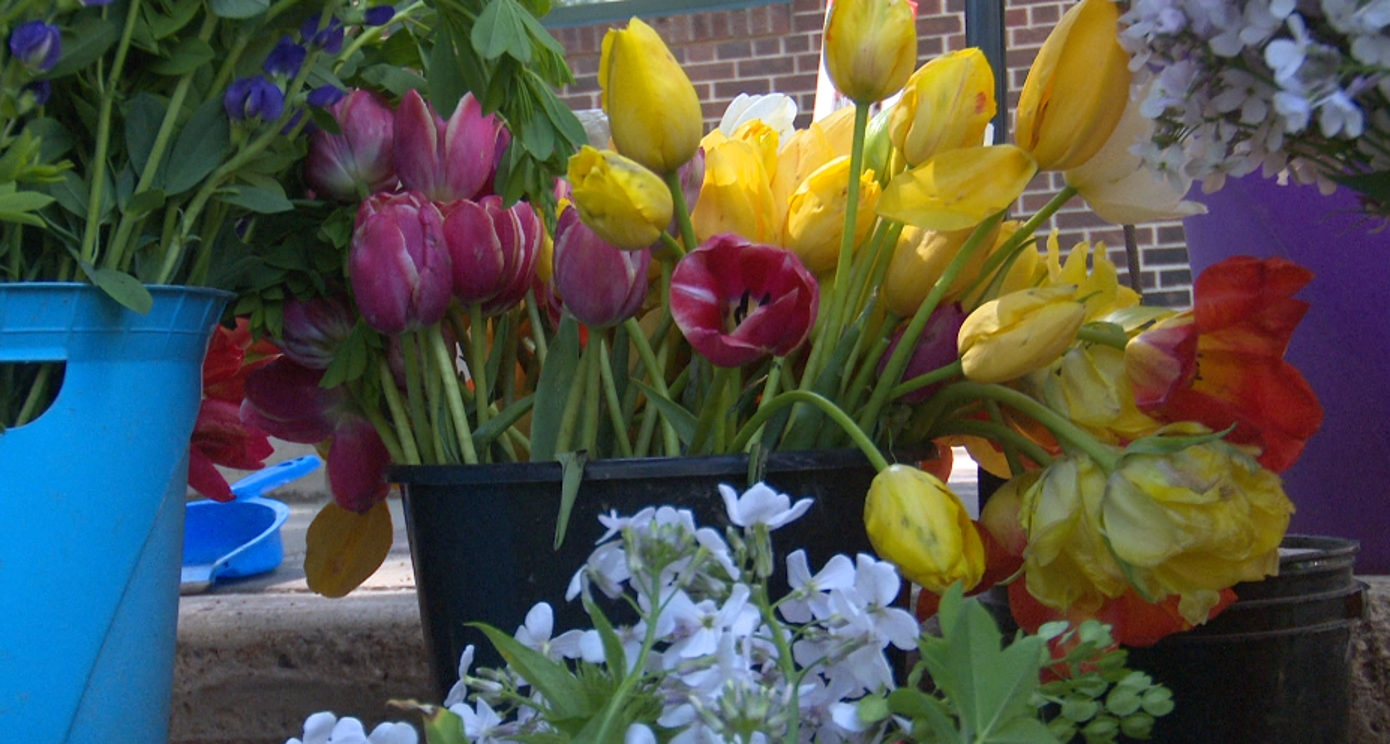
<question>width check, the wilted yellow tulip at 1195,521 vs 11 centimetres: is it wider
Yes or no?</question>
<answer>no</answer>
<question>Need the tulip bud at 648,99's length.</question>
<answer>6 centimetres</answer>
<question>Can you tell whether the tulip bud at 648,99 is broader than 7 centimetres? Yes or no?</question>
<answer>no</answer>
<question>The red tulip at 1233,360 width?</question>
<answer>8 centimetres</answer>
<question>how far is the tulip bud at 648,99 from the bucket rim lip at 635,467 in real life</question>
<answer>15 centimetres</answer>
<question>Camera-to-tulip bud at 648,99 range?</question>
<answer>76 centimetres</answer>
